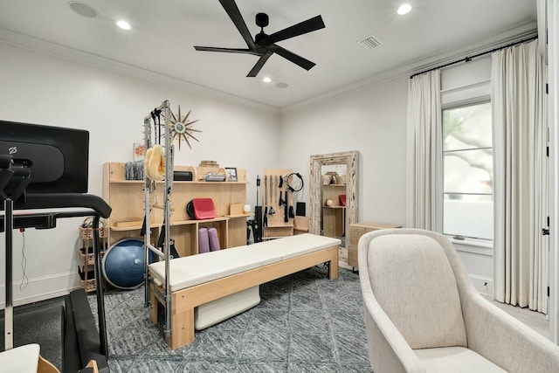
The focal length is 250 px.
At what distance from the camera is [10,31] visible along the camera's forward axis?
2.81 meters

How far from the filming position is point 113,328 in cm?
230

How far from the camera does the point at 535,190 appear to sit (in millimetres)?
2623

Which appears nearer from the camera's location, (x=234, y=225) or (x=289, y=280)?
(x=289, y=280)

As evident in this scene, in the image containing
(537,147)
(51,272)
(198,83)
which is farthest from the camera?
(198,83)

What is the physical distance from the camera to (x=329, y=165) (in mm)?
4758

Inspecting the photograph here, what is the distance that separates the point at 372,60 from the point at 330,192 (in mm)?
2242

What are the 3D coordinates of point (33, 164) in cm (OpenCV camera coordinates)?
(-116, -10, 119)

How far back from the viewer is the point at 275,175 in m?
5.05

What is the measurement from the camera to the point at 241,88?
4.54 metres

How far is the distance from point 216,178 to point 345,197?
7.39ft

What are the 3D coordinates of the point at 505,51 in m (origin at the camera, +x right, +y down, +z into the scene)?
(2.52, -1.50, 2.83)

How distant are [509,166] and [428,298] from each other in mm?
2307

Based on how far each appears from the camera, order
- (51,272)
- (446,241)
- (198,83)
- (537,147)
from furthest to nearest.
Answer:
(198,83) > (51,272) > (537,147) > (446,241)

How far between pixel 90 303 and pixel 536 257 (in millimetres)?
4783

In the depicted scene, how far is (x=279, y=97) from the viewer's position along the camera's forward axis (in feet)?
16.5

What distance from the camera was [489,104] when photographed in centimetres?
317

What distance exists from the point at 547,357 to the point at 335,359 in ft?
4.13

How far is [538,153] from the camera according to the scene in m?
2.59

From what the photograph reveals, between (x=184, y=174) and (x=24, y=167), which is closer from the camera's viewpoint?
(x=24, y=167)

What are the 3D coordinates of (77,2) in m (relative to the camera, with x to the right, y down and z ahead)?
(-1.89, -1.72, 2.37)

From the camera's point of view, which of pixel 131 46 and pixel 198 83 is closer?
pixel 131 46

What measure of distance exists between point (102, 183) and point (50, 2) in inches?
78.5
